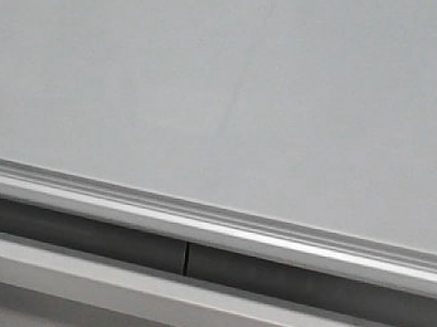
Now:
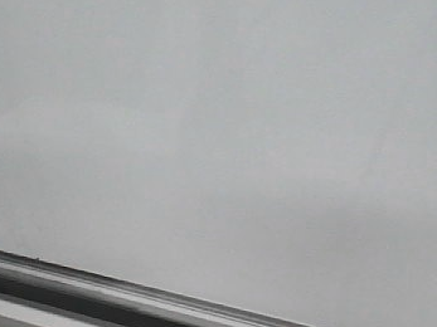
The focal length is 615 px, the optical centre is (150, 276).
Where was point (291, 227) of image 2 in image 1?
[148, 60]
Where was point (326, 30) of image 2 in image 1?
out of view
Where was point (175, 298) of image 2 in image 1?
[13, 170]
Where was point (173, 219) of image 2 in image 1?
[7, 54]
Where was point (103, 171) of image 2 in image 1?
out of view
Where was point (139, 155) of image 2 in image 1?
out of view
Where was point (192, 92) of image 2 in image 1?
out of view
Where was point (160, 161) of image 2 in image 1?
out of view
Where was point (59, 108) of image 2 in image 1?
out of view
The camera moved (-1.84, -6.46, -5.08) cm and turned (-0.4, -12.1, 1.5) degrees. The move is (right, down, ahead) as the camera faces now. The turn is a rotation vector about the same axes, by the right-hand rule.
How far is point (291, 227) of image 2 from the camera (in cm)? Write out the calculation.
In image 1: (148, 60)
Lens distortion: small
Corrected for the turn = (148, 60) rotated by (0.4, 12.1, -1.5) degrees = (274, 49)
Parallax in y = 49 − 227 = -178 px
Pixels from centre = 49 − 276 = -227 px
Depth = (focal length × move down − pixels from centre × move ahead) / parallax = (615 × (-6.46) − (-227) × (-5.08)) / (-178) = (-3972.9 − 1153.16) / (-178) = -5126.06 / (-178) = 28.8 cm
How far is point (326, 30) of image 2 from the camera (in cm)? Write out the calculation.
In image 1: out of view, so can't triangulate
Depth by eye ≈ 23.1 cm
